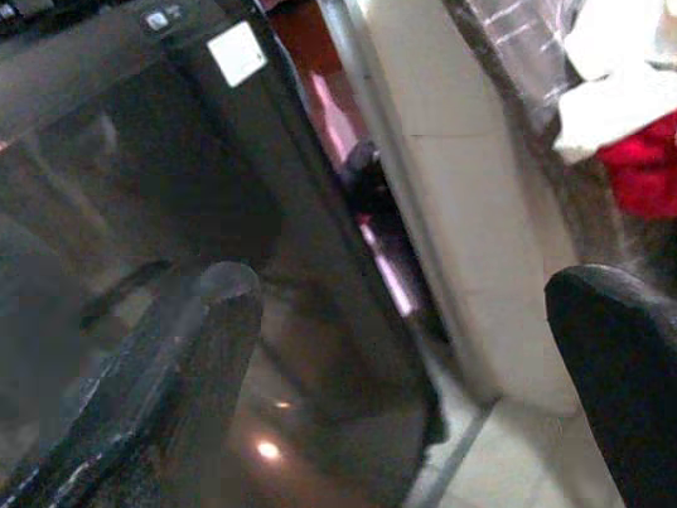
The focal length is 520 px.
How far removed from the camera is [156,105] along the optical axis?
456 mm

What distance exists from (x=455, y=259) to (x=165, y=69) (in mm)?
463

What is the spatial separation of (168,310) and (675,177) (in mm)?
345

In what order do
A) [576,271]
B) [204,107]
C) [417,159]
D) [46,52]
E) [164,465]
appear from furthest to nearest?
[417,159]
[204,107]
[46,52]
[576,271]
[164,465]

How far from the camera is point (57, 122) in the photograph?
40.4 centimetres

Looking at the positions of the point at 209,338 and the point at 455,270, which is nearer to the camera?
the point at 209,338

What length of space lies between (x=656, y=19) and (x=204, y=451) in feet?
1.15

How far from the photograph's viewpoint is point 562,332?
9.8 centimetres

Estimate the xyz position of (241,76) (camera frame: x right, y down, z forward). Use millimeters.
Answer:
(-98, -180, 518)

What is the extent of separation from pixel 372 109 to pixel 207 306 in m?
0.57

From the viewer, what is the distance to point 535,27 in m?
0.33

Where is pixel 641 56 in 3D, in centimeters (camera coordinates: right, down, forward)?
(18.4, -12.1, 29.8)

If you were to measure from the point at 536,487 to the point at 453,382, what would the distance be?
0.682ft

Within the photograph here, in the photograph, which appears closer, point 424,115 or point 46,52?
point 46,52

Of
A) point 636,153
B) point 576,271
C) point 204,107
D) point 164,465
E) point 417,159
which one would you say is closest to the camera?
point 164,465

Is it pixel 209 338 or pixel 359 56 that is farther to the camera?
pixel 359 56

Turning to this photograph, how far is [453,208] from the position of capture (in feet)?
2.20

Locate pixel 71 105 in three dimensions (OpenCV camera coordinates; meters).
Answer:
(-0.210, -0.117, 0.410)

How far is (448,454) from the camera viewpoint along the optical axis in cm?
85.0

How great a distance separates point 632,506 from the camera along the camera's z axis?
7.7cm

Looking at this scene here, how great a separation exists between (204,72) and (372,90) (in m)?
0.20

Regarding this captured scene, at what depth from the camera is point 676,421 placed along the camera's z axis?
0.212ft

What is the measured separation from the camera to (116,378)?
0.07 meters
